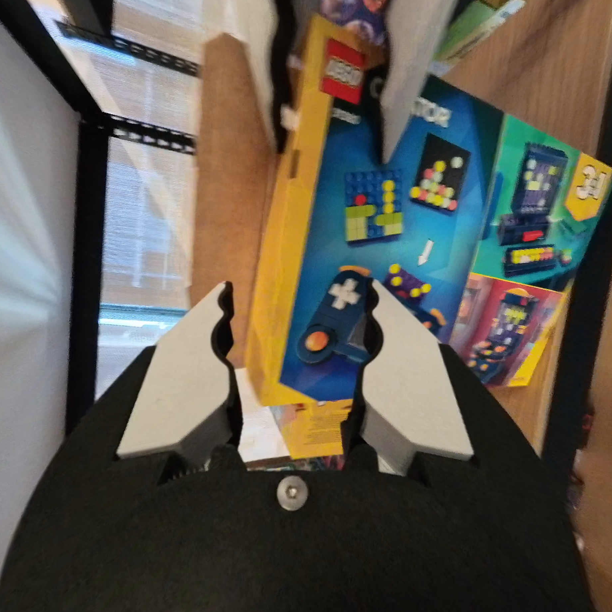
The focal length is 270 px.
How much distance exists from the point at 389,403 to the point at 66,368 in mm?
792

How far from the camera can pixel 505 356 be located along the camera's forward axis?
229 mm

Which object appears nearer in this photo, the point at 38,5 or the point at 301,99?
the point at 301,99

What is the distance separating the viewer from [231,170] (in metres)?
0.149

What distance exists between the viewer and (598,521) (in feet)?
1.896

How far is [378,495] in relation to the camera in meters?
0.050

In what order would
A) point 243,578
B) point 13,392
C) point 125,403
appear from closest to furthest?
point 243,578, point 125,403, point 13,392

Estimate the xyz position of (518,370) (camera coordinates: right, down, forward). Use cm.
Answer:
(19.0, 5.8, 24.4)

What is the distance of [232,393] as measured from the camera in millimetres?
74

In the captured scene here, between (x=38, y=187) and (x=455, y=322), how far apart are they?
671 mm

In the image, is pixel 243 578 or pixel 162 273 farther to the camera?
pixel 162 273

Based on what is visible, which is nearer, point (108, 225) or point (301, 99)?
point (301, 99)

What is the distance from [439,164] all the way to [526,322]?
160 millimetres

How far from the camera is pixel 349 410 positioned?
0.333m

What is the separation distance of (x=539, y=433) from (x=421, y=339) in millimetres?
257

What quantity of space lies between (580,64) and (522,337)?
246mm

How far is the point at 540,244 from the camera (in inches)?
7.93

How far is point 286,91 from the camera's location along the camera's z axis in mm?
130

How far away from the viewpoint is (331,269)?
14.6 centimetres

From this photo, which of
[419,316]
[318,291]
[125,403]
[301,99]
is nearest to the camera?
[125,403]

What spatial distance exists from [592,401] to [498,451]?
32.15 inches

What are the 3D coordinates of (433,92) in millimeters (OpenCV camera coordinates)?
(65, -109, 138)

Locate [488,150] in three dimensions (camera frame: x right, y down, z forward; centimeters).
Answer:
(10.7, -9.2, 16.0)
